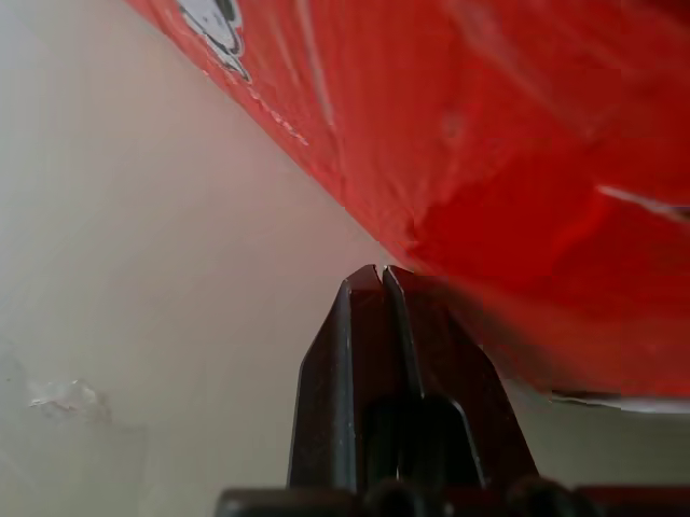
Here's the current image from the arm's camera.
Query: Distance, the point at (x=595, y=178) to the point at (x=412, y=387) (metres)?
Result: 0.042
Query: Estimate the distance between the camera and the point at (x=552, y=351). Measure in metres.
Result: 0.079
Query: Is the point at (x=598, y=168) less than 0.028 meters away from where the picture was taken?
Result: No
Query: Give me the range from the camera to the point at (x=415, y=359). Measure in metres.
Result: 0.064
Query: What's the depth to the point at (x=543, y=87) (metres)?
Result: 0.062
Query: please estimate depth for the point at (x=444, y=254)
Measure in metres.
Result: 0.080
